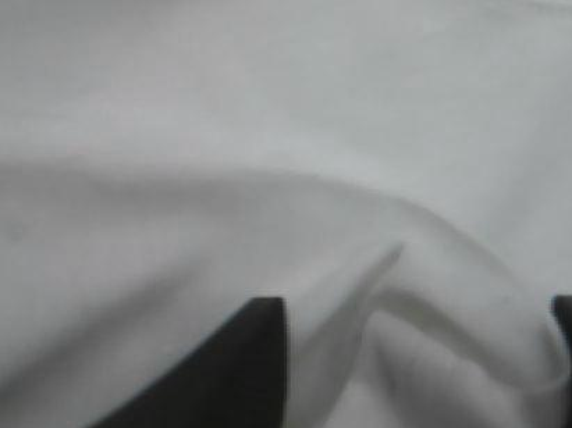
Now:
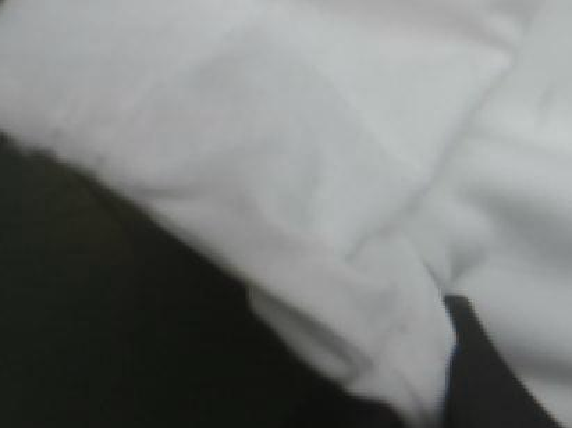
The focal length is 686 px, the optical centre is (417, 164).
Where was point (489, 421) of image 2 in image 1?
on the gripper
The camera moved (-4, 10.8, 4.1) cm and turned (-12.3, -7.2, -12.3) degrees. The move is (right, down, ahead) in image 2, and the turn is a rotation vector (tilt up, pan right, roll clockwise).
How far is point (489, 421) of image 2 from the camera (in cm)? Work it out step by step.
Match in image 1: it moves with the camera, so can't triangulate
Estimated depth ≈ 7.8 cm
